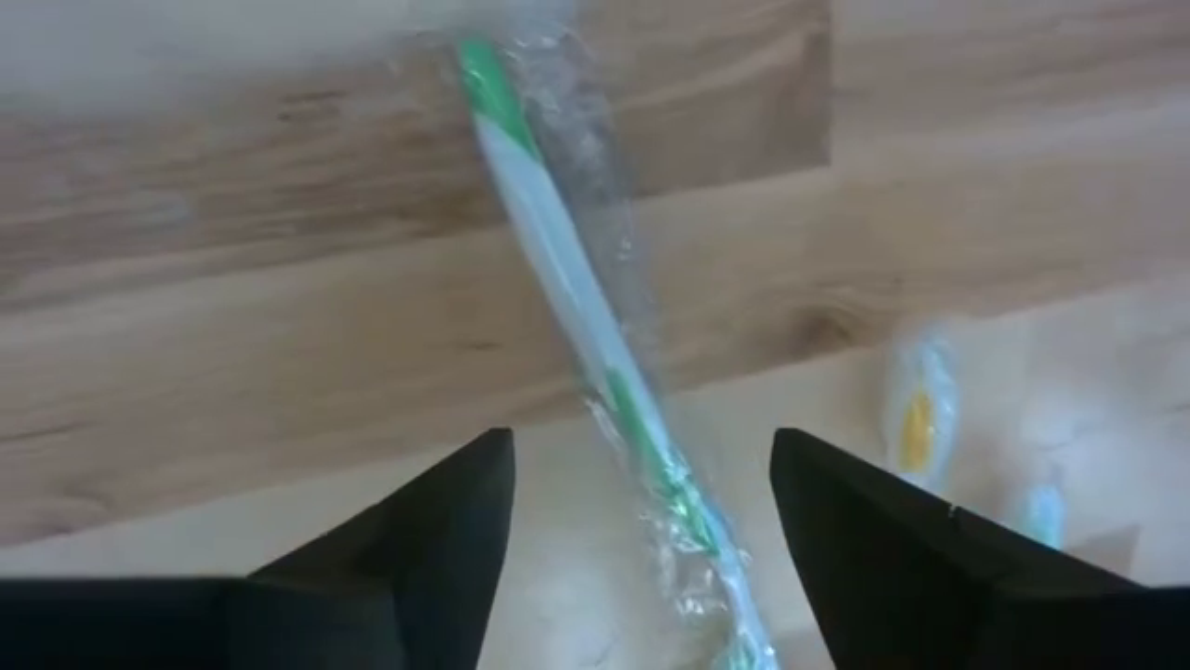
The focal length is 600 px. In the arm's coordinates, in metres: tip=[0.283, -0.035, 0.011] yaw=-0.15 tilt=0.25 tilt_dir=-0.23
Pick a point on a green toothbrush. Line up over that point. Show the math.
Green toothbrush: pixel (577, 317)
Where the gripper would land: (620, 393)
Error right in the image ≈ -0.010 m
Error up in the image ≈ 0.019 m
Image right, in the arm's axes = (cos(yaw), sin(yaw)) = (cos(-0.15), sin(-0.15)) = (0.989, -0.149)
Image up, in the arm's axes = (-sin(yaw), cos(yaw)) = (0.149, 0.989)
Move = error right * image right + error up * image up = -0.010 * (0.989, -0.149) + 0.019 * (0.149, 0.989) = (-0.007, 0.020) m
Goal = tip + move = (0.283, -0.035) + (-0.007, 0.020) = (0.276, -0.015) m
Distance to move = sqrt((-0.007)^2 + 0.020^2) = 0.021 m
Lined up to begin with (within 0.02 m)? 0.021 >= 0.02, so no
